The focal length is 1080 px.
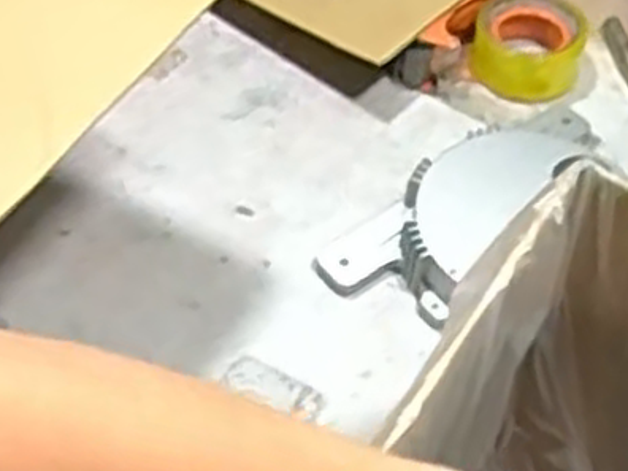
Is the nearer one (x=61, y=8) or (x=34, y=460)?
(x=34, y=460)

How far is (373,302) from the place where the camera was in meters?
0.800

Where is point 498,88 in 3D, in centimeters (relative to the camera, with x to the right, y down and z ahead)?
(16.2, -12.9, 94.3)

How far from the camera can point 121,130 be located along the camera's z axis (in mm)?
898

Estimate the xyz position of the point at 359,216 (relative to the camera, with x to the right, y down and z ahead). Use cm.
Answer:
(3.5, -1.5, 84.7)

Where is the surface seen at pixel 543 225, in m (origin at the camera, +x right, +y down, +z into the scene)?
(0.103, -0.004, 0.486)

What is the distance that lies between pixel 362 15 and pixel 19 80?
386mm

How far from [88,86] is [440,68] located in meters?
0.434

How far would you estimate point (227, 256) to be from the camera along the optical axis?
82.2 cm

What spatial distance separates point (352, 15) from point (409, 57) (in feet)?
0.217

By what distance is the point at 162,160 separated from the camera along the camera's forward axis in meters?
0.883

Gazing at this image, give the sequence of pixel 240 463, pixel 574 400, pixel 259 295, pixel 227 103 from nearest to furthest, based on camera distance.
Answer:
1. pixel 240 463
2. pixel 574 400
3. pixel 259 295
4. pixel 227 103

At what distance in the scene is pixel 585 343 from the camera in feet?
1.834

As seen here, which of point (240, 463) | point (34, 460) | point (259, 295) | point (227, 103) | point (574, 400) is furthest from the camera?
point (227, 103)

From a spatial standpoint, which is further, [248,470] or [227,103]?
[227,103]

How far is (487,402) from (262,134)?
432 mm

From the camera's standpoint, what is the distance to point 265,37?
96.1 centimetres

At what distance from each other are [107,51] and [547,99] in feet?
1.558

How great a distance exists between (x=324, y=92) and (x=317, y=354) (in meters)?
0.255

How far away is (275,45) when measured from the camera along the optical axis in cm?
96.0

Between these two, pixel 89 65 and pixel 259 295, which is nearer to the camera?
pixel 89 65

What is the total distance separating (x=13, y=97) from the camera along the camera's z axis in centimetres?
57.7

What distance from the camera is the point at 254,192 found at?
0.858 m
